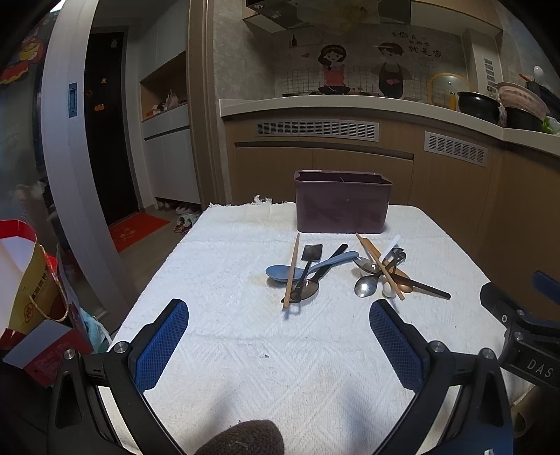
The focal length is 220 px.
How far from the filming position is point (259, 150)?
3.391ft

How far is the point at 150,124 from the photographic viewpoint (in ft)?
5.180

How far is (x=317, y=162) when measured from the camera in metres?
0.918

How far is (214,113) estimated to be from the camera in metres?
0.961

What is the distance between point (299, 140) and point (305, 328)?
87.3cm

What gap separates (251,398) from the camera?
0.158 meters

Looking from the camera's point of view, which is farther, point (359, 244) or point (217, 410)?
point (359, 244)

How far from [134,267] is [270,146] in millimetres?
1134

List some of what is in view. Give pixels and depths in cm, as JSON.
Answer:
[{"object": "dark purple utensil holder", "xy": [342, 202], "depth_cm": 38.3}, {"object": "counter", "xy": [350, 104], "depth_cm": 70.1}, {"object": "white-clothed table", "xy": [244, 350], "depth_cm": 20.7}, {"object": "wooden chopstick", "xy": [291, 271], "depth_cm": 29.7}, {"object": "black spatula", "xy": [311, 252], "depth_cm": 36.1}]

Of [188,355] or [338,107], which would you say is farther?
[338,107]

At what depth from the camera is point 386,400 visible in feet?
0.458

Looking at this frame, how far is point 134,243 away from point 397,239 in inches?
70.18

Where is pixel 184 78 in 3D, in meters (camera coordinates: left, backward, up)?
(0.870, -1.442, 1.472)

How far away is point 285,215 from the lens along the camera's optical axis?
0.495 meters

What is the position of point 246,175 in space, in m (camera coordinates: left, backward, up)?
(0.177, -1.148, 0.346)

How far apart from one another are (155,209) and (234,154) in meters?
1.460

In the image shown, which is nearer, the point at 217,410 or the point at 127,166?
the point at 217,410

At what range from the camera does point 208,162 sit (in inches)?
42.05
